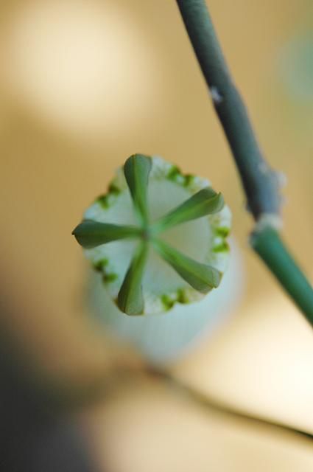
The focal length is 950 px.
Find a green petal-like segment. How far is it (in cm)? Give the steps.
Pixel: (133, 284)
Opposite edges: (127, 314), (142, 243)
Size in pixels = √((142 - 127)² + (314 - 243)²) = 73 px
Real size ≈ 1.1 cm
Distance = focal length · real size / size in pixels = 950 · 1.1 / 73 = 14.3 cm
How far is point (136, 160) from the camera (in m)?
0.147
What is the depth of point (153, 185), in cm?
16.4
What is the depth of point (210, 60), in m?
0.144
